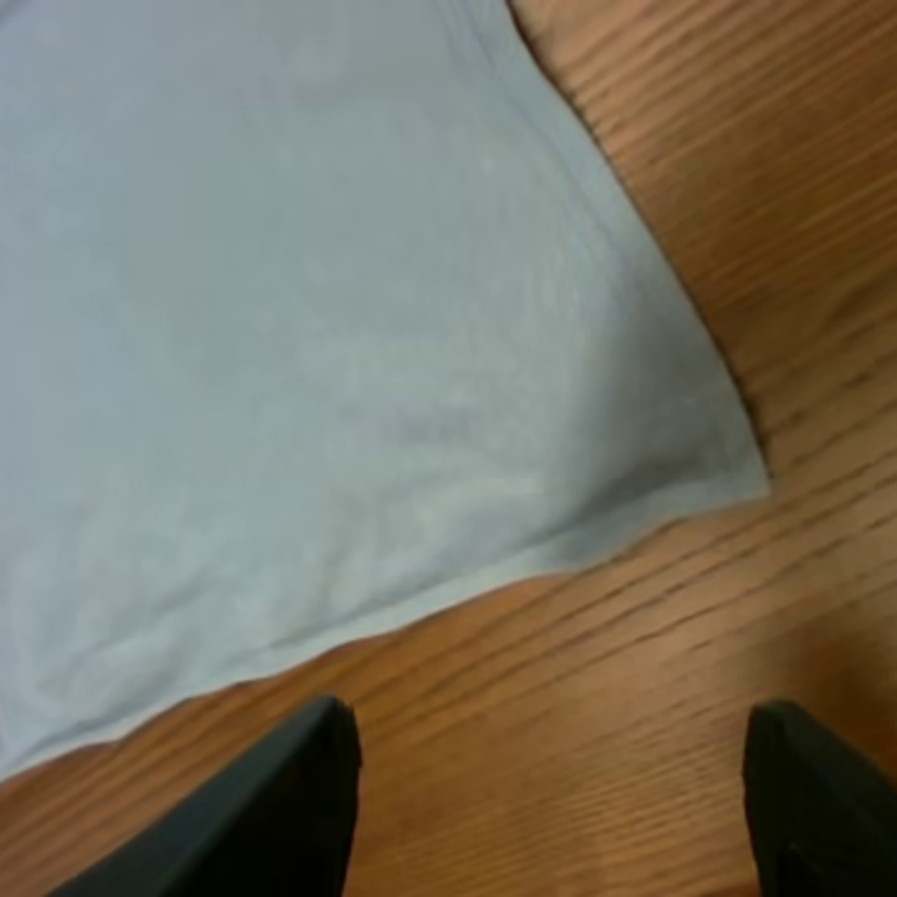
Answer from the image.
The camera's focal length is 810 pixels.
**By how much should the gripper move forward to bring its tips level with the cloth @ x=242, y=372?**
about 0.148 metres

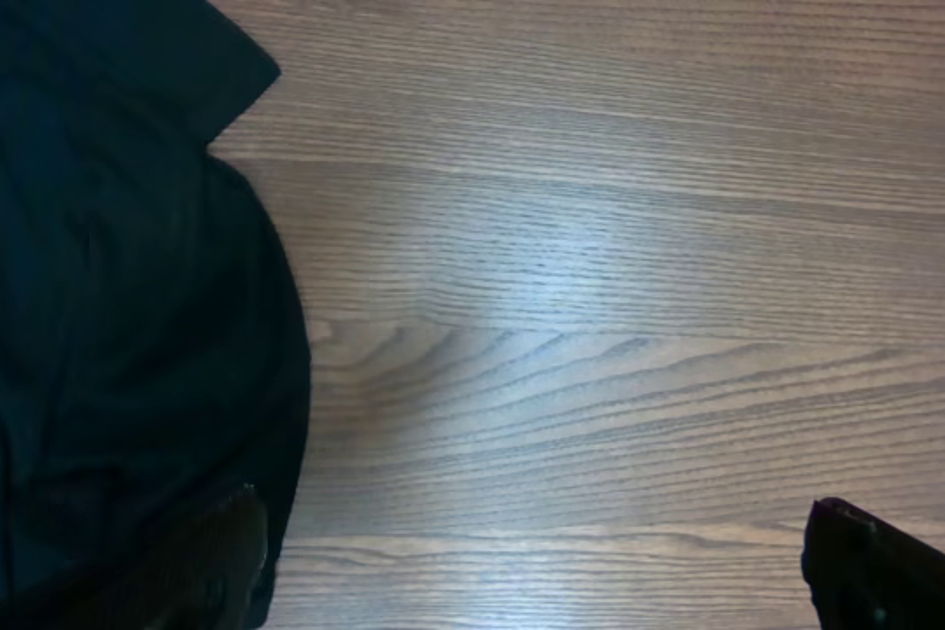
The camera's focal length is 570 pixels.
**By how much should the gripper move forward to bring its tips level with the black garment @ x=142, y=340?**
about 0.182 metres

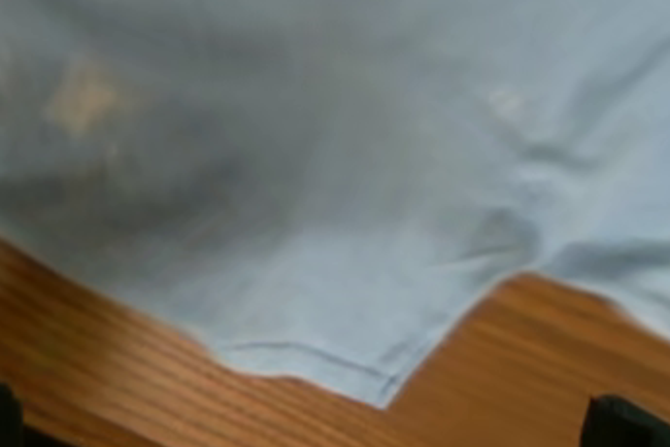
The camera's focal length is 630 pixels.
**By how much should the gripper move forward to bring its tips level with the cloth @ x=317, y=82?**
about 0.119 metres

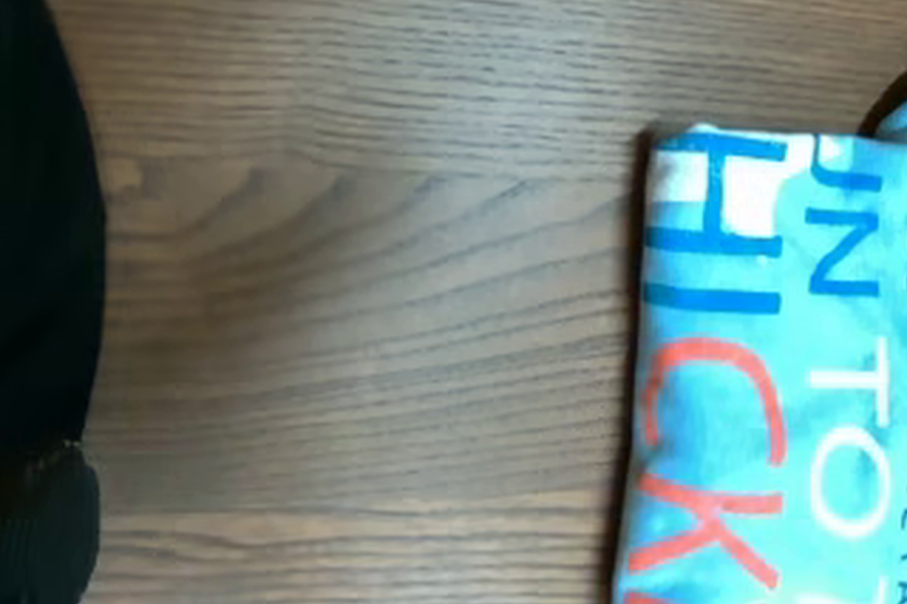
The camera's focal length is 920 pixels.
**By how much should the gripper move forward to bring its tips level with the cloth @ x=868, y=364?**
about 0.196 metres

